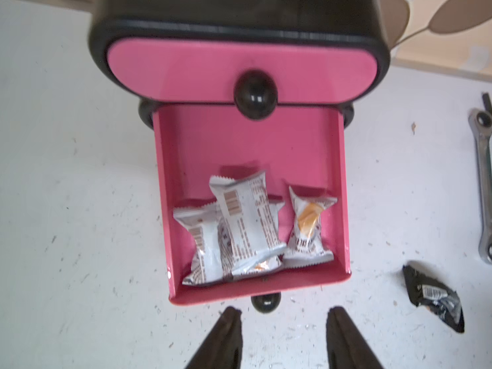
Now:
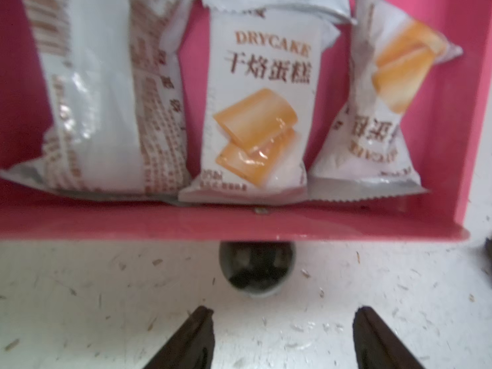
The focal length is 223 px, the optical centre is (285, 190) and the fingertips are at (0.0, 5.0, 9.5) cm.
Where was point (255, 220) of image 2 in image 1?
[262, 283]
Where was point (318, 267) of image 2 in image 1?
[299, 296]
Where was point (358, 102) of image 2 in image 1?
[295, 231]
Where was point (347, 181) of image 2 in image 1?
[298, 259]
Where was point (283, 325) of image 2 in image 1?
[284, 327]
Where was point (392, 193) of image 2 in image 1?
[320, 260]
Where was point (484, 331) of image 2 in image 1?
[405, 322]
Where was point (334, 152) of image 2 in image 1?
[290, 249]
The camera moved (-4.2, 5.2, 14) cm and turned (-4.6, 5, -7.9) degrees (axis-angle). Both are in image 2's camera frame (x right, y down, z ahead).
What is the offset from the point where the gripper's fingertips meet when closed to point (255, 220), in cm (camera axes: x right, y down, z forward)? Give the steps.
In image 1: (262, 283)
Lens distortion: small, but non-square pixels can throw off triangulation
Depth by eye ~ 7.8 cm
Right of the camera = (x - centre x) * depth / focal length = (255 - 285) * 7.8 / 223 = -1.0 cm
Down from the camera = (y - centre y) * depth / focal length = (220 - 190) * 7.8 / 223 = 1.0 cm
Offset = (right, down, depth) - fingertips = (-1.0, 1.0, 7.8) - (0.0, 5.0, 9.5) = (-1.0, -4.0, -1.7) cm
Between the fingers? no
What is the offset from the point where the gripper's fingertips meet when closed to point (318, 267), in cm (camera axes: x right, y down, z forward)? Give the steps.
In image 1: (299, 296)
Lens distortion: small
Corrected for the turn = (299, 296) rotated by (4.6, -5, 7.9) degrees = (266, 275)
Disparity in x = 266 - 318 = -52 px
Pixels from centre = 266 - 285 = -19 px
Depth = (focal length * move right - pixels from centre * move ahead) / disparity = (223 * (-4.2) - (-19) * 14) / (-52) = (-936.6 - (-266)) / (-52) = -670.6 / (-52) = 12.9 cm
Right of the camera ~ 1.9 cm
Down from the camera ~ 4.2 cm
Offset = (right, down, depth) - fingertips = (1.9, 4.2, 12.9) - (0.0, 5.0, 9.5) = (1.9, -0.8, 3.4) cm
Between the fingers? no
